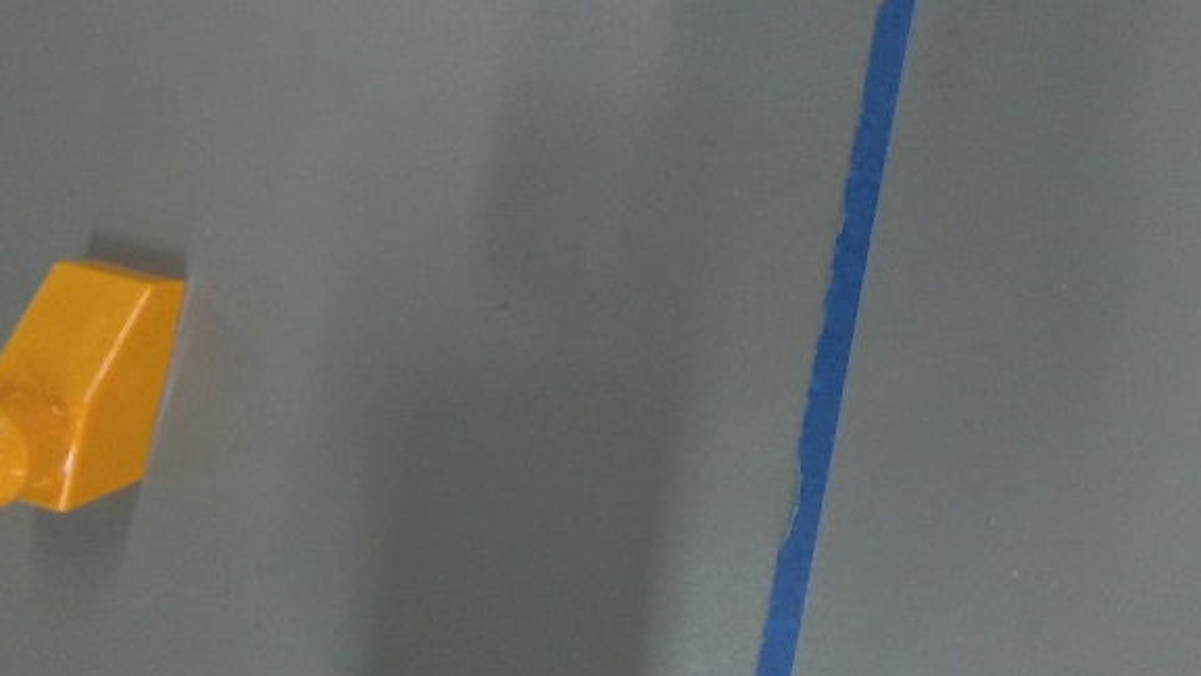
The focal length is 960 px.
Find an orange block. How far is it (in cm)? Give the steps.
Location: (59, 435)
Opposite edges: (34, 503), (90, 261)
Size in pixels = √((90 - 34)² + (503 - 261)²) = 248 px
True size ≈ 6.8 cm
Distance from the camera = focal length · true size / size in pixels = 960 · 6.8 / 248 = 26.3 cm
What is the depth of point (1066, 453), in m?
0.274
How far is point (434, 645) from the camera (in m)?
0.289
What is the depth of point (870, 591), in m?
0.279
